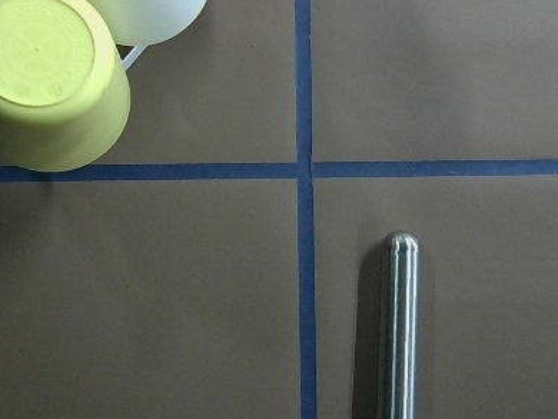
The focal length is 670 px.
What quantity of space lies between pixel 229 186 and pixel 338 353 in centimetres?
12.2

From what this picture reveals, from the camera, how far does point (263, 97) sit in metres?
0.411

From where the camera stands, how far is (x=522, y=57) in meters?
0.415

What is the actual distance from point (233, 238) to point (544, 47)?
0.232 meters

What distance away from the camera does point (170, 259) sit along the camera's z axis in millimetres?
410

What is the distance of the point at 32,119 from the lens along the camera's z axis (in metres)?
0.255

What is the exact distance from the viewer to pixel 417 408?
16.27 inches

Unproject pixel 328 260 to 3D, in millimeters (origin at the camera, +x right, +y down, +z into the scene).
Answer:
(30, 32, 412)

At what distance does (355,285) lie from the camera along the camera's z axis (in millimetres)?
413

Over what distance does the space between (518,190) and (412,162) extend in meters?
0.070

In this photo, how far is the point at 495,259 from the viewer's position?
41.5cm

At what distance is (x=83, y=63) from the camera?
25.5 cm

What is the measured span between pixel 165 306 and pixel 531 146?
9.80 inches

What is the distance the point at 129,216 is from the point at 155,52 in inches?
4.04

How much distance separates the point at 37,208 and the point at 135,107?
0.275ft

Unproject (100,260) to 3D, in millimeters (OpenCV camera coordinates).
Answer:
(-107, 31, 409)

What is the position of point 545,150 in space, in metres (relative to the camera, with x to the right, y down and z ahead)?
(0.169, -0.037, 0.415)

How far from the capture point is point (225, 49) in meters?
0.410
